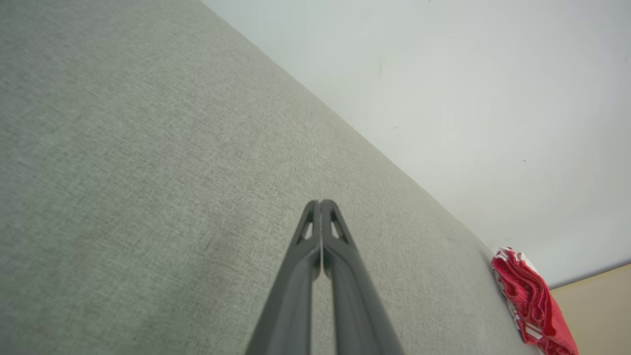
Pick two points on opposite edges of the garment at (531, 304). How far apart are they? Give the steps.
Real size ≈ 6.9 cm
Endpoints: (511, 314), (551, 296)
Size in the image = √((551 - 511)² + (314 - 296)²) = 44 px
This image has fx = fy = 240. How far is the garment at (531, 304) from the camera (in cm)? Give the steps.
Distance = focal length × real size / size in the image = 240 × 6.9 / 44 = 37.6 cm
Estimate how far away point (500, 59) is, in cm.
54.6
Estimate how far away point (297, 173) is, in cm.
21.4
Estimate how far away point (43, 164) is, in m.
0.10
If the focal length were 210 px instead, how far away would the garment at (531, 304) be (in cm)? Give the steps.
Distance = focal length × real size / size in the image = 210 × 6.9 / 44 = 32.9 cm
